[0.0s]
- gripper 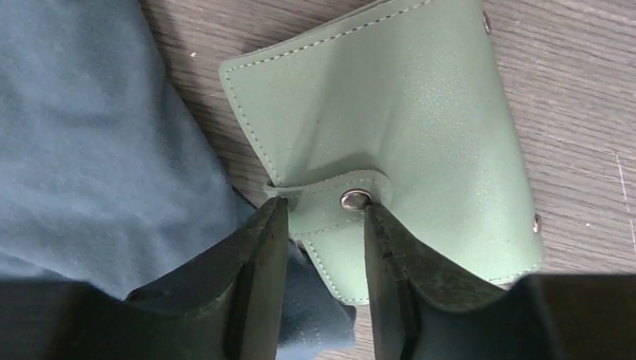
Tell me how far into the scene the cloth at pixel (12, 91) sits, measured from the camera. 13.4 cm
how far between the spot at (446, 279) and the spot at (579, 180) 9.7 cm
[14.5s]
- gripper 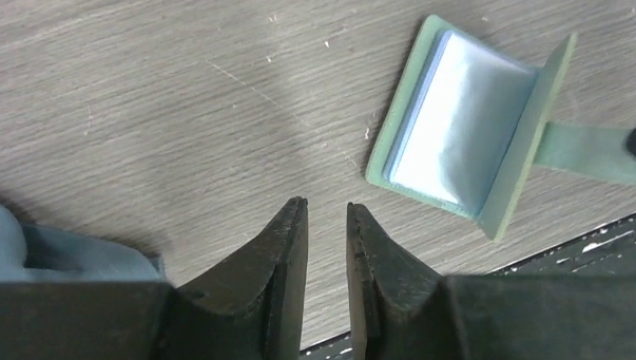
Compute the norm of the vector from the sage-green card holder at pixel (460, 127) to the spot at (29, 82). 24.4 cm
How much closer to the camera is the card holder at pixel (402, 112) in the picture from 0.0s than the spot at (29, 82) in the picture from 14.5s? 11.3 cm
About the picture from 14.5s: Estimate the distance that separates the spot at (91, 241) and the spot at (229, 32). 13.8 cm
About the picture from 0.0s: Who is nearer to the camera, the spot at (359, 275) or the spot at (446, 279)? The spot at (446, 279)
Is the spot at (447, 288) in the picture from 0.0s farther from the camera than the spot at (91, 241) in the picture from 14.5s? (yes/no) No
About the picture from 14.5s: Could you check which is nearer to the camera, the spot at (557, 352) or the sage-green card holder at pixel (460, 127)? The spot at (557, 352)
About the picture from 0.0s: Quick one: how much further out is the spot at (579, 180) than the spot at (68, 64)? 2.4 cm
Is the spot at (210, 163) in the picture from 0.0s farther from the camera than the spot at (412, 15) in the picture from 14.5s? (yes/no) No
